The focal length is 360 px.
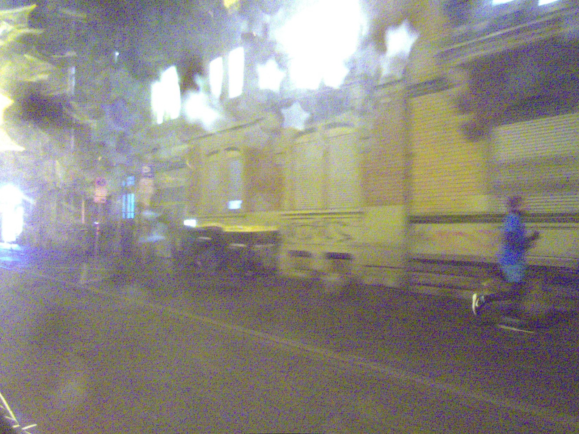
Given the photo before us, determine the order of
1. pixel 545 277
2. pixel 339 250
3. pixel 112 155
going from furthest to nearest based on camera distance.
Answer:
pixel 112 155
pixel 339 250
pixel 545 277

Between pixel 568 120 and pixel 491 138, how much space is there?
1.13 meters

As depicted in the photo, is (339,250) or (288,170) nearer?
(339,250)

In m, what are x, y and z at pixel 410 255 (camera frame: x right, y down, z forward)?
(2.51, 0.79, 7.53)

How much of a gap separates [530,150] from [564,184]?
2.56 feet

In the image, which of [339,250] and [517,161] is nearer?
[517,161]

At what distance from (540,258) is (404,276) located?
234 centimetres

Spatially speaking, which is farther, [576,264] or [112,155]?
[112,155]

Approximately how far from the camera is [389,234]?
7.81 metres

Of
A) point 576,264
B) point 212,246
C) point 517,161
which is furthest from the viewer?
point 212,246

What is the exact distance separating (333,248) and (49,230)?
22.2 metres

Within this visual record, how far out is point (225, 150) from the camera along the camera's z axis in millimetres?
11845

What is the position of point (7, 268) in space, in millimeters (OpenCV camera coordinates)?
(-10185, 1816, 12944)

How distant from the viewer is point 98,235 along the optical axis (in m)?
16.4

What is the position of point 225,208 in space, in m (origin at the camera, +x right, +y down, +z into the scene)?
(-2.08, -0.27, 11.81)

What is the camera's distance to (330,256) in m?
8.83

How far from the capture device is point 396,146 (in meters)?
7.77

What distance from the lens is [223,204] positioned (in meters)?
11.8

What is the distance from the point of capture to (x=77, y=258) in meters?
16.4

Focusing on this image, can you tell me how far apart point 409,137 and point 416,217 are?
161 cm

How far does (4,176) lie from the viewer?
31055 millimetres

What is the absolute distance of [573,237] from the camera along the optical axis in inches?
229

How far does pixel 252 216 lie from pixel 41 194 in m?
20.7
